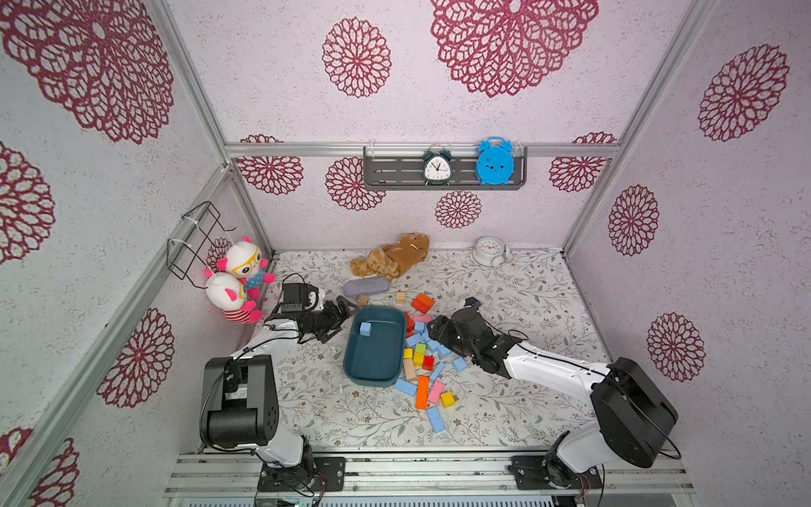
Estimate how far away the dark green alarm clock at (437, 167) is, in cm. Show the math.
Physical size: about 9.1 cm
Edge pixels: (437, 151), (437, 183)
Size in pixels = 183 - 151 = 32 px
Focal length: about 310 px
Depth = focal length * physical size / size in pixels = 310 * 9.1 / 32 = 88.2 cm
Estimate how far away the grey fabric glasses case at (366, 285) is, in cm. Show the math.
Physical size: about 16.7 cm
Edge pixels: (343, 288), (390, 282)
Size in pixels = sqrt((390 - 343)^2 + (288 - 282)^2) = 47 px
Depth = focal length * physical size / size in pixels = 310 * 16.7 / 47 = 110.1 cm
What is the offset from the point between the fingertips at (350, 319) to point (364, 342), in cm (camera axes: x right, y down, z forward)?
3.3, 8.0, 6.1
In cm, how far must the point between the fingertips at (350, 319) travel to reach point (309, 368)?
19.3
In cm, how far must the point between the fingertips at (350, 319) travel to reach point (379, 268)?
19.9
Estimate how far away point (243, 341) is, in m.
1.03
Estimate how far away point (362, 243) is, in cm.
126.0
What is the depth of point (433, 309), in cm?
106.5
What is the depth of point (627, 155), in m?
0.94
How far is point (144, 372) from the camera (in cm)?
68.3
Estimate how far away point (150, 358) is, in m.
0.70
